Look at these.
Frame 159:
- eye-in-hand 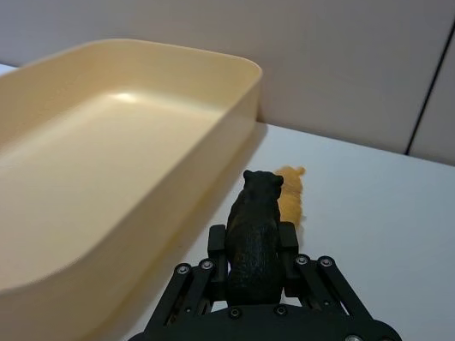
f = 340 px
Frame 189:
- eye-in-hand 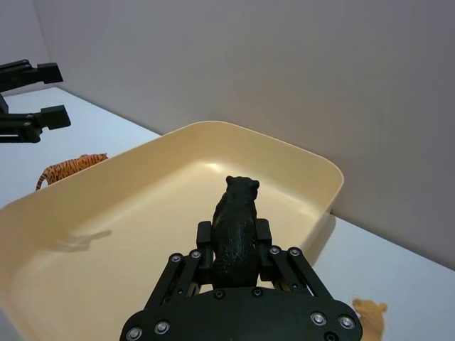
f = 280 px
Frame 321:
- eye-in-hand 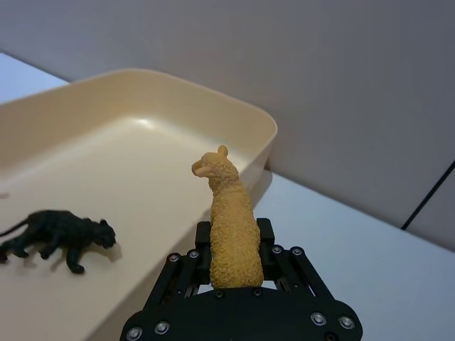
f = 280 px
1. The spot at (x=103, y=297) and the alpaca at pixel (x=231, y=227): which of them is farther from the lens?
The spot at (x=103, y=297).
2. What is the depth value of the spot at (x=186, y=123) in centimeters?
41.7 cm.
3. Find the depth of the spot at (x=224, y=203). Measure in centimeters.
16.6 cm.
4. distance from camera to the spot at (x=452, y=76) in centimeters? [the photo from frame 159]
34.1 cm.
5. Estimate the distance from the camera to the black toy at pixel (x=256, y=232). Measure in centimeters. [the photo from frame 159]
15.5 cm.
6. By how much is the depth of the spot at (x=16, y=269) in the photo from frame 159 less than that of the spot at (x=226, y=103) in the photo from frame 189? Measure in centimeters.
17.3 cm.
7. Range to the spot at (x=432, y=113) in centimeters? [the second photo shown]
29.8 cm.
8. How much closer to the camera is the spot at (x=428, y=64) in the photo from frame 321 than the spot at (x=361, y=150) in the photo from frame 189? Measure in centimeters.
9.8 cm.
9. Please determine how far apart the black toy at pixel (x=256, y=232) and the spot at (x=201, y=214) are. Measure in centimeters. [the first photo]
16.7 cm.
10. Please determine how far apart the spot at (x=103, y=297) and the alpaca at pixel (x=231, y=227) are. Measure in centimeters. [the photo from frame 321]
15.4 cm.
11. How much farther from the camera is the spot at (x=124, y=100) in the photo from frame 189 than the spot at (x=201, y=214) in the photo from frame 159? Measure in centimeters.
28.7 cm.
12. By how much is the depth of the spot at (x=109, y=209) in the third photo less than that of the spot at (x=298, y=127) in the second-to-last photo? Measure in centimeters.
9.2 cm.
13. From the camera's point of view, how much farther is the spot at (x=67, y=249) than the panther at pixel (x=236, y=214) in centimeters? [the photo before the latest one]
16.5 cm.
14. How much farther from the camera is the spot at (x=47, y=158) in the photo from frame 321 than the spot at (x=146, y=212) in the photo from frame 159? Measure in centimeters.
11.4 cm.
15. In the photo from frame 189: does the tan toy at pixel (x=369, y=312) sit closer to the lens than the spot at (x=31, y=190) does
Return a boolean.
True
